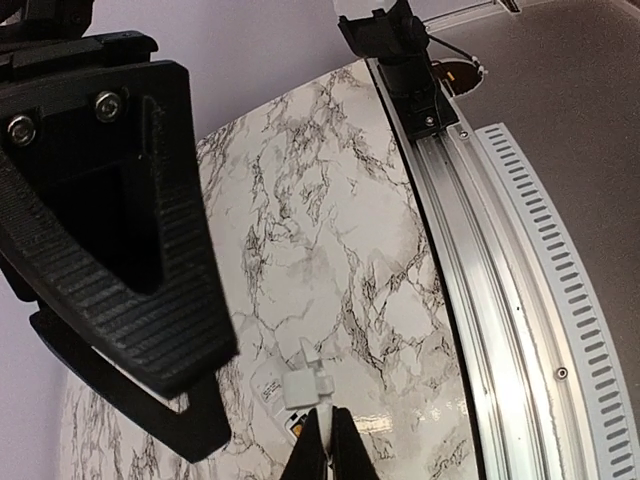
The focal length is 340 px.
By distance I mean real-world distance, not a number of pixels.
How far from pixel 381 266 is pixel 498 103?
0.256 meters

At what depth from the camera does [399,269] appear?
1.055 ft

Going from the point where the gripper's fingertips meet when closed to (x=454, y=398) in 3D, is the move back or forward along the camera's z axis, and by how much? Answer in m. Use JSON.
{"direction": "forward", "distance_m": 0.148}

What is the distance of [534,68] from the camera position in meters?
0.357

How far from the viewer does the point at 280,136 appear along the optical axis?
0.523 m

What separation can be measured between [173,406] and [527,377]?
1.279 feet

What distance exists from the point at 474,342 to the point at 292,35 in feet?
1.892

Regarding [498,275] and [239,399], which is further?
[239,399]

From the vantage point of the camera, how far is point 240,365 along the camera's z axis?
0.349 metres

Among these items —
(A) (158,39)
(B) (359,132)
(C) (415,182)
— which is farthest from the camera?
(A) (158,39)

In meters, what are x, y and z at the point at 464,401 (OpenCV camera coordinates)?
(0.111, 0.124, 0.237)

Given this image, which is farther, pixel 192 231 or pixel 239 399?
pixel 239 399

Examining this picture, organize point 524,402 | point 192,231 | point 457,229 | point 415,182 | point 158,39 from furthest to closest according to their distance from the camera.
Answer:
1. point 158,39
2. point 415,182
3. point 457,229
4. point 524,402
5. point 192,231

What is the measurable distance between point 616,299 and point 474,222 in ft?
0.510

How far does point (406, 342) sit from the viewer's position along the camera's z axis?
0.931 feet

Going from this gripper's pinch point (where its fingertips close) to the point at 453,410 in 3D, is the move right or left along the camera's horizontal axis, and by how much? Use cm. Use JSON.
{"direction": "right", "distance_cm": 10.1}

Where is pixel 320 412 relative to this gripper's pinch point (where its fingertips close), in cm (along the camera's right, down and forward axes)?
(-0.3, -0.7, -0.7)

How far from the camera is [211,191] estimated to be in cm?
53.6

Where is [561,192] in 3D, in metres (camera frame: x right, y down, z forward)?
(0.232, -0.054, 0.274)

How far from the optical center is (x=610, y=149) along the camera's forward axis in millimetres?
264

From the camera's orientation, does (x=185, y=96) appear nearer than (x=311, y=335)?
Yes

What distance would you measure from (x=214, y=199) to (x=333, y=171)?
21.3cm

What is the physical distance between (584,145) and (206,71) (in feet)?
2.105

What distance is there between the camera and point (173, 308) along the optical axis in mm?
49

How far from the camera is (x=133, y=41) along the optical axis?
0.244 feet

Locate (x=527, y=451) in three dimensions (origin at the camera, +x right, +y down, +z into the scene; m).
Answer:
(0.154, 0.156, 0.193)

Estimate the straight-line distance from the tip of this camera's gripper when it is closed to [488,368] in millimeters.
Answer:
202
